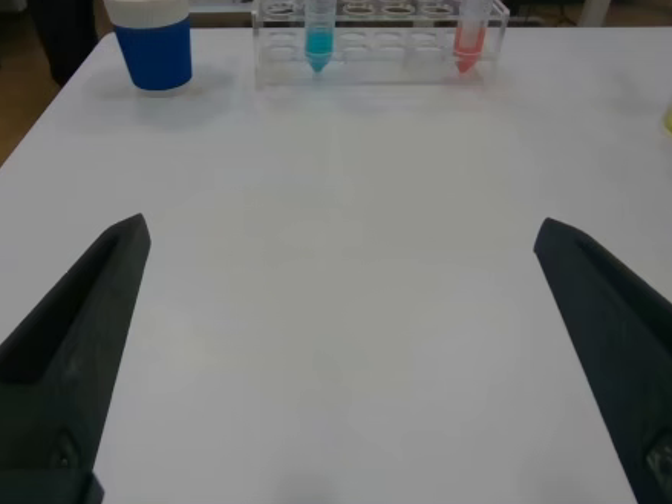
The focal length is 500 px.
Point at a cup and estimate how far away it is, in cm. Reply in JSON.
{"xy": [147, 2], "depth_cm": 40.9}
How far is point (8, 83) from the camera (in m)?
2.139
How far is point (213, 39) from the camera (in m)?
0.584
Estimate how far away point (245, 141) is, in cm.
41.9
